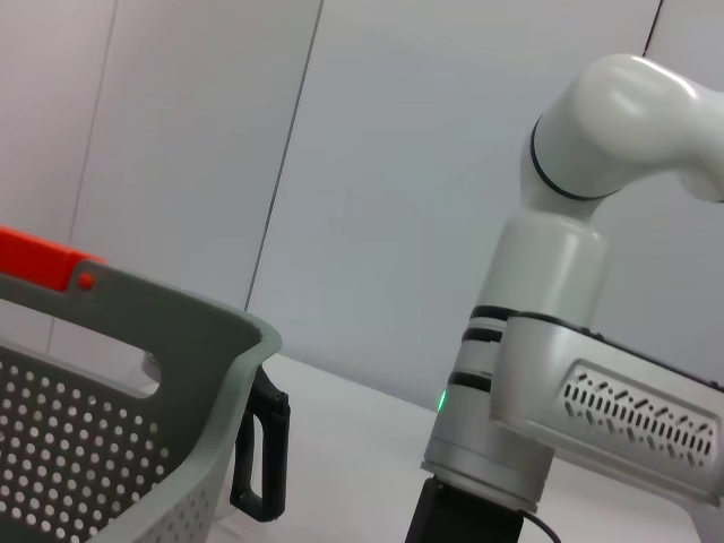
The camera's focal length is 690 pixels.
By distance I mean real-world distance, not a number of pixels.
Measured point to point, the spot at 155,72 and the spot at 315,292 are 40 centimeters apart.
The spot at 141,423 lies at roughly 38 centimeters from the camera.
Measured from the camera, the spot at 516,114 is 84 centimeters away.
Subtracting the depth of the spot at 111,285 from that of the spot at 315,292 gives 56 centimeters.
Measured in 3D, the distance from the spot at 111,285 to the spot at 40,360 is 6 centimeters.
